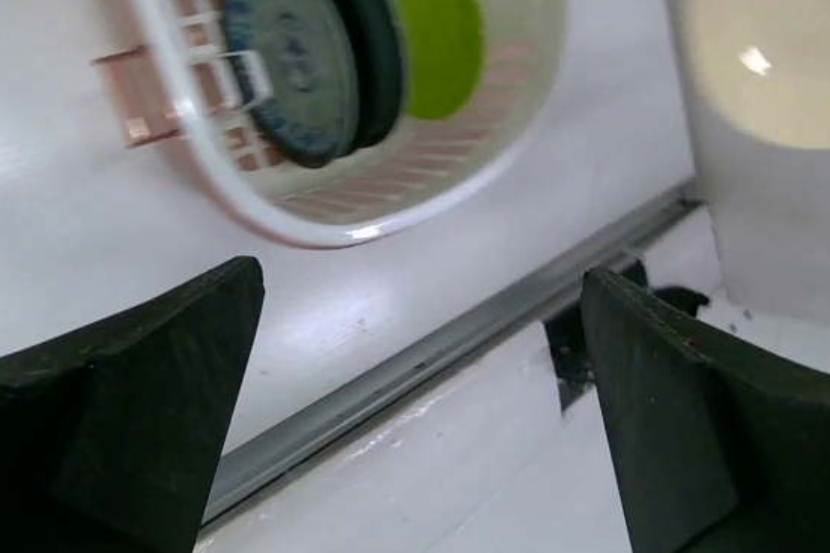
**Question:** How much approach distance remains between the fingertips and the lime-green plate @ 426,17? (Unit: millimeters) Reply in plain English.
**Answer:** Counting only the direction the gripper points, the lime-green plate @ 426,17 is ahead of the jaw tips by 320 mm.

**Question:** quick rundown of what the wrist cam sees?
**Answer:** A white slatted basket holding a patterned blue-green plate, a dark plate and a lime-green plate sits on a white surface. A grey metal strip runs diagonally along the edge of that surface, and part of a cream rounded object shows at the top right. Two black gripper fingers come in from the lower left and right.

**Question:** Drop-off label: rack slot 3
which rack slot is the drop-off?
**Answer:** The drop-off is rack slot 3.

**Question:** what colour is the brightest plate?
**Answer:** Lime green

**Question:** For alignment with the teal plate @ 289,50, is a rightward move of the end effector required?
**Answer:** no

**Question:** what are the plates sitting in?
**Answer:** A white slatted basket

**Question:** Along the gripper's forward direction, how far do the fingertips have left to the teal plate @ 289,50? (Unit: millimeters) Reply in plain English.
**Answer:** In the gripper's forward direction, the gap from the tips to the teal plate @ 289,50 measures 245 mm.

